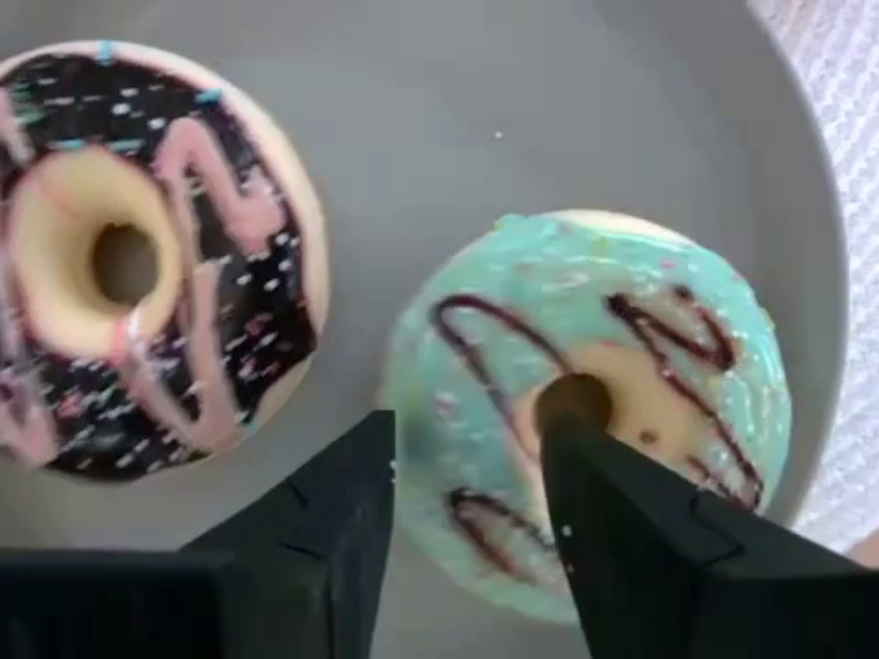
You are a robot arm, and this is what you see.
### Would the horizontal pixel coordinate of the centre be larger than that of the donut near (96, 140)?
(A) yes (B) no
A

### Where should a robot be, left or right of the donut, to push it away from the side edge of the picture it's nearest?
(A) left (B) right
A

